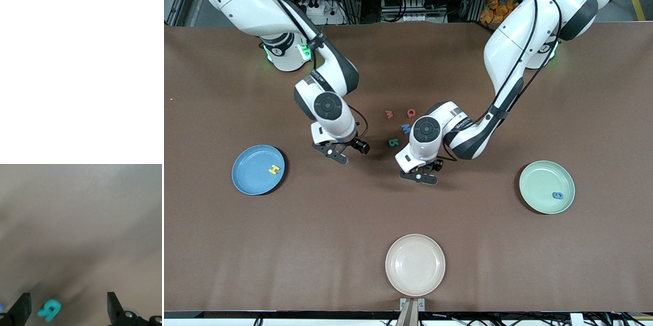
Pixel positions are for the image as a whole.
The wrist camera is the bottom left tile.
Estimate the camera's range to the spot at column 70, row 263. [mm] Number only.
235
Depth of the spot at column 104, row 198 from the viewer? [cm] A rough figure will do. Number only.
22
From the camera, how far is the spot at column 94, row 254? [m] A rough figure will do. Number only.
0.23
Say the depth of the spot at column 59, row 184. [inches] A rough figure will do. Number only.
8
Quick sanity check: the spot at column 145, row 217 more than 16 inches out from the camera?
no
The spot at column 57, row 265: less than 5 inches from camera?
no
